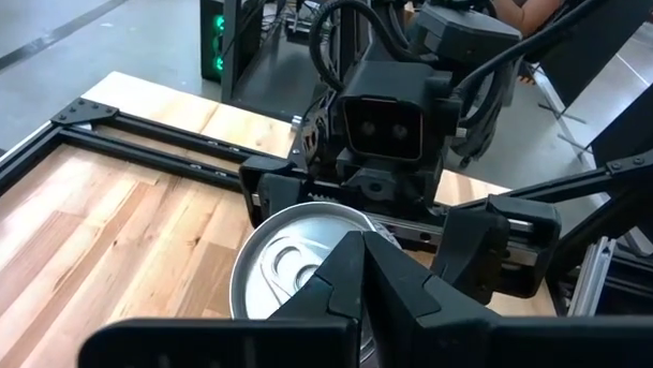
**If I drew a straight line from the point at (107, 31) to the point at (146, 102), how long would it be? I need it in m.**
From the point at (107, 31) to the point at (146, 102) it is 2.16 meters.

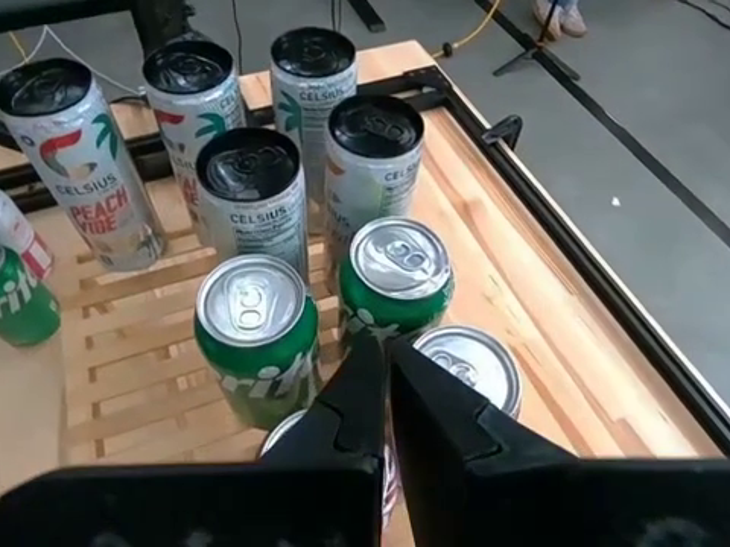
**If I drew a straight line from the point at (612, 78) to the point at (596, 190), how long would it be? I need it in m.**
From the point at (612, 78) to the point at (596, 190) it is 0.80 meters.

